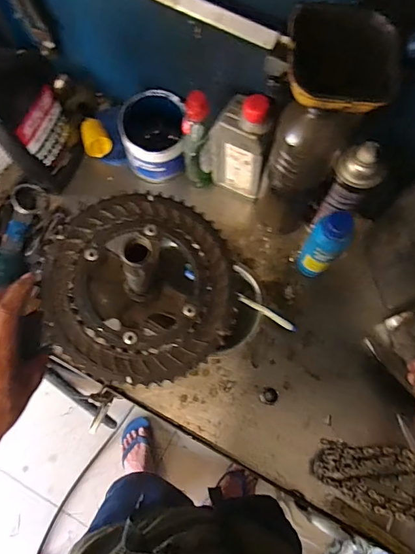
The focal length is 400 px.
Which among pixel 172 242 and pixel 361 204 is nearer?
pixel 172 242

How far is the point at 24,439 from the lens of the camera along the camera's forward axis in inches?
52.36

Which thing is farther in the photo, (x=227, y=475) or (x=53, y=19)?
(x=227, y=475)

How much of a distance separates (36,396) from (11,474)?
27.0 cm

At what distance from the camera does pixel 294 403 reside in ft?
1.863

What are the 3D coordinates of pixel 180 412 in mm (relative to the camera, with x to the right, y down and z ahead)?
(-39, 193, 558)

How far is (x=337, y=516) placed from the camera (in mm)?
515

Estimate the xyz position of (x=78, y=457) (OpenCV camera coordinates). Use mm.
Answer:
(-438, 612, 1315)

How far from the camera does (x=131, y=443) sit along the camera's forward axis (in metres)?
1.309

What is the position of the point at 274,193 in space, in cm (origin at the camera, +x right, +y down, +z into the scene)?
(8.8, -10.9, 54.2)

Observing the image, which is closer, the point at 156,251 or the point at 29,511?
the point at 156,251

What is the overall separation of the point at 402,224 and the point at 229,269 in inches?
9.75

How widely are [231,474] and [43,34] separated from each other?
122.6 centimetres

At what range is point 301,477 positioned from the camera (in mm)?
535

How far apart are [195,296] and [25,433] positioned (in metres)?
1.227

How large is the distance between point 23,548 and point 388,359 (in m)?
1.347

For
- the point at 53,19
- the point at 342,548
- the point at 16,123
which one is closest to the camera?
the point at 16,123

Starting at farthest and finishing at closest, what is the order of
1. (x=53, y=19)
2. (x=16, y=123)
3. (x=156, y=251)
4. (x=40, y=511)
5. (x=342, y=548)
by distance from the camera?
1. (x=40, y=511)
2. (x=342, y=548)
3. (x=53, y=19)
4. (x=16, y=123)
5. (x=156, y=251)

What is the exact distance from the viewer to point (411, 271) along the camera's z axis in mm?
518

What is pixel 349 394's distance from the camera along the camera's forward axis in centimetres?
55.4

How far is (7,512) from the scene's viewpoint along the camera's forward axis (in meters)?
1.285

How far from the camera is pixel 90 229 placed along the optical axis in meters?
0.405

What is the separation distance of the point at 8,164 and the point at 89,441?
3.285 feet
